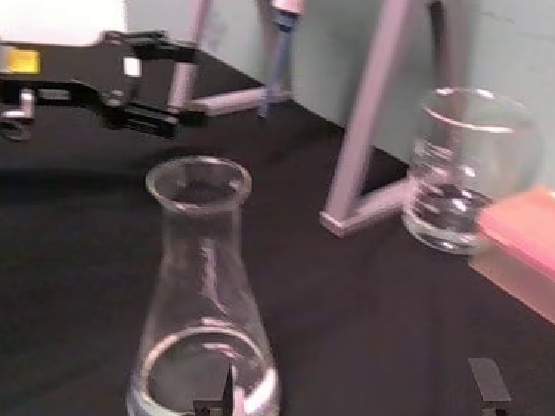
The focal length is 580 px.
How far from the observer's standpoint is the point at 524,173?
50.4cm

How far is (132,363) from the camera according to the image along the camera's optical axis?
1.199 ft

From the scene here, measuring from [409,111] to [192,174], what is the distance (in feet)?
1.240

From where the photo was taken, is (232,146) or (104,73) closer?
(104,73)

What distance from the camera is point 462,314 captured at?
41.3 centimetres

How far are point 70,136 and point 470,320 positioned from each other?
1.471ft

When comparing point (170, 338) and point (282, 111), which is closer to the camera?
point (170, 338)

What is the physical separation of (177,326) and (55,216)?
10.52 inches

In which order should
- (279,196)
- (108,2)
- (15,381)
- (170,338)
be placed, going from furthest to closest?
1. (108,2)
2. (279,196)
3. (15,381)
4. (170,338)

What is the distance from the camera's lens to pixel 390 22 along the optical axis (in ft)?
1.409

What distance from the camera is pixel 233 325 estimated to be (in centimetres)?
28.0

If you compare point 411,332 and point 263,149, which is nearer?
point 411,332

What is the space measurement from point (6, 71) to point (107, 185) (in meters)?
0.153

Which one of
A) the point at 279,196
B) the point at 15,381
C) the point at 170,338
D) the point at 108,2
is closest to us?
the point at 170,338

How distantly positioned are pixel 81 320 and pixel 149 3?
78.0 cm

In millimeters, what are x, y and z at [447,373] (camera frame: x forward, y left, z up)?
(366, -109, -106)

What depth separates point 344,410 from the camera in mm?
340

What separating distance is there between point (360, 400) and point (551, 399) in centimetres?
11.9

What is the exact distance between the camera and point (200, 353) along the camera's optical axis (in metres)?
0.276

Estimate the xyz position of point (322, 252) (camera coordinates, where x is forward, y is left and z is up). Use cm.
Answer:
(47.3, -3.7, -3.6)

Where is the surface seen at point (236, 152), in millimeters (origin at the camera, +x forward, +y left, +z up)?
(620, 42, 59)

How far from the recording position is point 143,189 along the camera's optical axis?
54.5 centimetres

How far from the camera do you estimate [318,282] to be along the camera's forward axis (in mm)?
442
